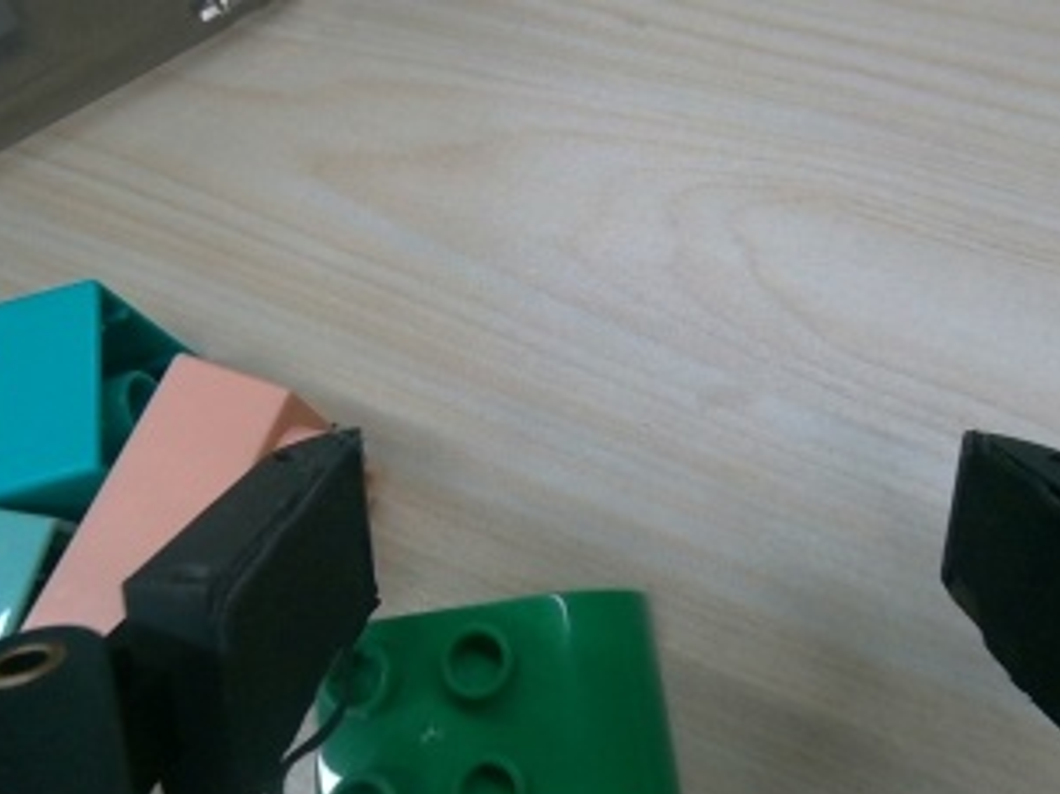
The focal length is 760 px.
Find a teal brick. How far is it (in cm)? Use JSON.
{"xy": [43, 397], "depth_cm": 10.8}
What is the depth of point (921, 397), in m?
0.13
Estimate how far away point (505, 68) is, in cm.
16.4
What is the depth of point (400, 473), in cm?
13.4
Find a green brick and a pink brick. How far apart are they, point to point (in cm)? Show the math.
Green brick: at (505, 736), depth ≈ 9.8 cm
Pink brick: at (173, 480), depth ≈ 10.2 cm
Offset in the image plane ≈ 5.6 cm
Depth offset = 10.2 - 9.8 = 0.4 cm
Distance = √(offset in the image plane² + depth offset²) = √(5.6² + 0.4²) = 5.6 cm
